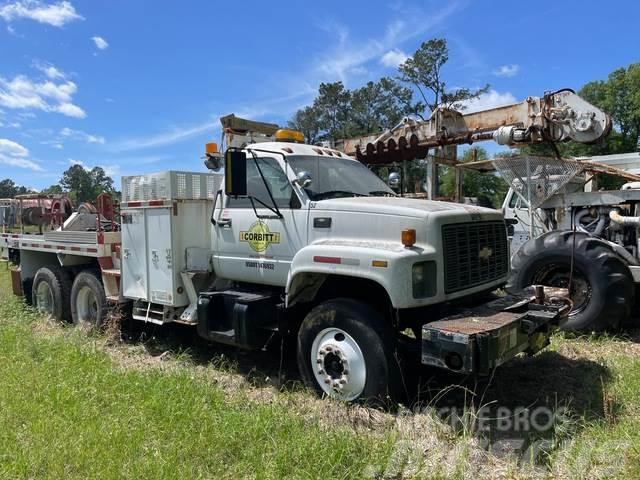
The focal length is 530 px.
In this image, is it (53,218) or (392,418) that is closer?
(392,418)

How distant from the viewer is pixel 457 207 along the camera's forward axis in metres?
4.93

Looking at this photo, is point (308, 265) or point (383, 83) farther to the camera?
point (383, 83)

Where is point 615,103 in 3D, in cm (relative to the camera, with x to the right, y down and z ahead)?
(2446, -1130, 4397)

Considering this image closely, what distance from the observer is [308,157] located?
18.2 ft

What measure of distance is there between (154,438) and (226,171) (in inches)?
92.7

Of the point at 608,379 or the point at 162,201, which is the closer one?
the point at 608,379

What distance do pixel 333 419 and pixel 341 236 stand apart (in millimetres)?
1569

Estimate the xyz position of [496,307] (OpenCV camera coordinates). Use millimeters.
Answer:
(1584, 606, 4766)

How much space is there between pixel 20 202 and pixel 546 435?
34.8 ft

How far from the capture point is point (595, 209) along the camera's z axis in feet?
24.8

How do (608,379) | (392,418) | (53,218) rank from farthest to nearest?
(53,218)
(608,379)
(392,418)

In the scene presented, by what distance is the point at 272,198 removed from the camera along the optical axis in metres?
5.35

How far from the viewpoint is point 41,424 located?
162 inches

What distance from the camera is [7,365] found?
5.64 meters

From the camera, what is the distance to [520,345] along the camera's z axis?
4.36 meters

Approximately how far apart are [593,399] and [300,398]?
2.57 m

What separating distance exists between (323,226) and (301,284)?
59 centimetres

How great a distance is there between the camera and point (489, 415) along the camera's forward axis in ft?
14.7

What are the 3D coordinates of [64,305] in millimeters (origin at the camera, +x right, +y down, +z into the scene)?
(-3898, 999, 8102)

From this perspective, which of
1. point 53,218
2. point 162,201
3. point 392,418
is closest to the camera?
point 392,418

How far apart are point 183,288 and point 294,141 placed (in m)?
2.15

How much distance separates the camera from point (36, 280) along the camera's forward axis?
28.3ft
